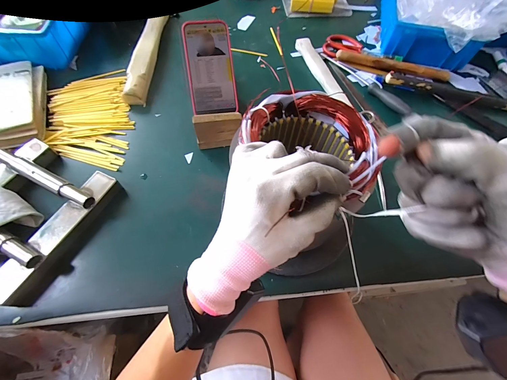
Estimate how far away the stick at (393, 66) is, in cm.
55.7
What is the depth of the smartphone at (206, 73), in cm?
44.4
